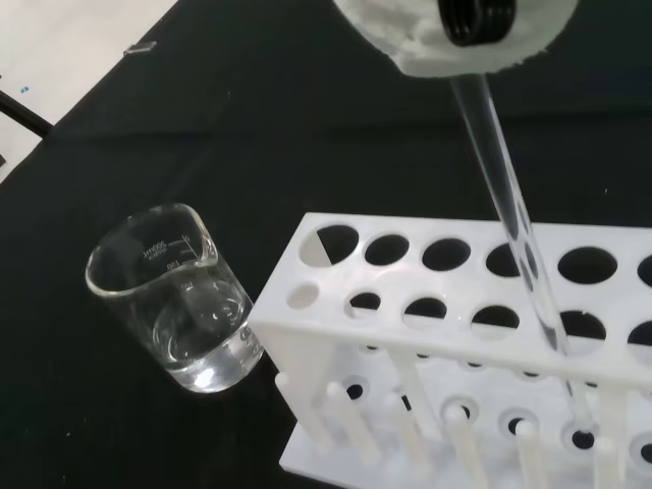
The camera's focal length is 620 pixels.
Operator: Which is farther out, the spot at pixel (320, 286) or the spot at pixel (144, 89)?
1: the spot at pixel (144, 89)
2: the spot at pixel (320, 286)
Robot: 1
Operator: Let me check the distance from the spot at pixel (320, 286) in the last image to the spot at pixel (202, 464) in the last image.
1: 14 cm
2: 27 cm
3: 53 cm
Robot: 1
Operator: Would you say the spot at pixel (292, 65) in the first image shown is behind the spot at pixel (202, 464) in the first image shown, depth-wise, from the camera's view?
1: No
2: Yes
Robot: 2
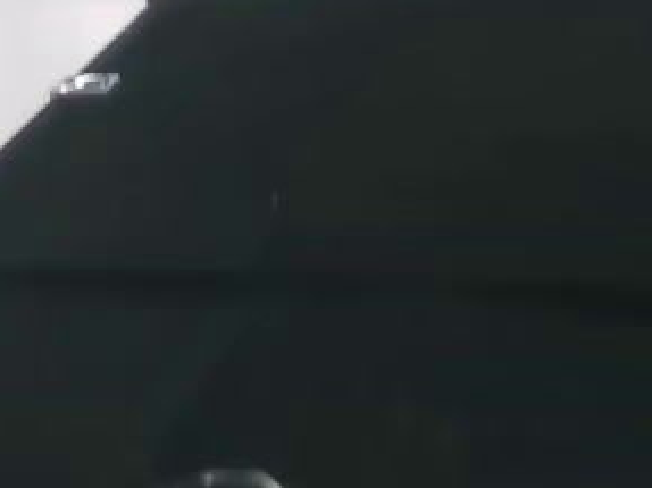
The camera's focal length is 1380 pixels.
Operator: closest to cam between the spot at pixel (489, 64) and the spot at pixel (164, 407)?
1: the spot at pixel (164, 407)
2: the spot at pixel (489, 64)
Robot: 1
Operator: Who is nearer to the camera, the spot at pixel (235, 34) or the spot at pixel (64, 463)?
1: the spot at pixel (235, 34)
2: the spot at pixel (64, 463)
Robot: 2
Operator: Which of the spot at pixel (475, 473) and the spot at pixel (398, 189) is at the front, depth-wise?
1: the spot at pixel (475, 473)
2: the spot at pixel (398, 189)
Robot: 1
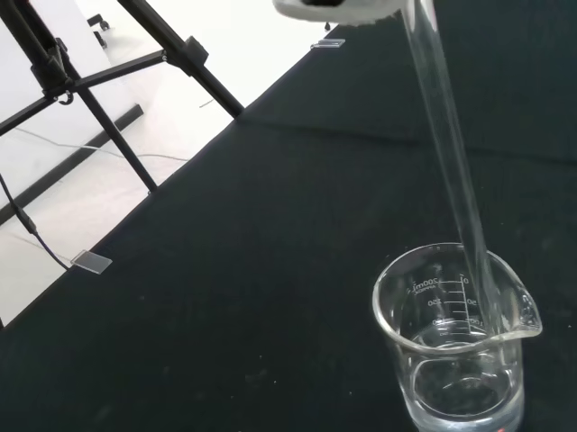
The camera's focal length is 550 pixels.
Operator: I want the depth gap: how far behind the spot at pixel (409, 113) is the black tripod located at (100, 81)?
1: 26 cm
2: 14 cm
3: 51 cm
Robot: 2
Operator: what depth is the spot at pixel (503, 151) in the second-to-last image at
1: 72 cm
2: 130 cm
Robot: 1
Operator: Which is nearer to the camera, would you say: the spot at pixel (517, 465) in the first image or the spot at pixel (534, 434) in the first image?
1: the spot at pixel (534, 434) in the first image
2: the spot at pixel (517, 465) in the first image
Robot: 1
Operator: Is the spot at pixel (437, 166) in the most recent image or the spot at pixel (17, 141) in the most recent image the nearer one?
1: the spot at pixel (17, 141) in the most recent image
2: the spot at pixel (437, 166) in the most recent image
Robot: 2
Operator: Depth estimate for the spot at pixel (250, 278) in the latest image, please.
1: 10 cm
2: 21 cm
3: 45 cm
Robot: 3
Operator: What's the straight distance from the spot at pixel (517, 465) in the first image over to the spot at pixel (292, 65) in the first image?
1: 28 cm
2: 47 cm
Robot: 2
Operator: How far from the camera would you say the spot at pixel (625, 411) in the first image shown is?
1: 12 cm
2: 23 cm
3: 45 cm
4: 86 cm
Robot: 2
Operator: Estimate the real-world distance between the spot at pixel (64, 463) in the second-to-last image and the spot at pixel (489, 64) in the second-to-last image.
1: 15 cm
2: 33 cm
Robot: 2
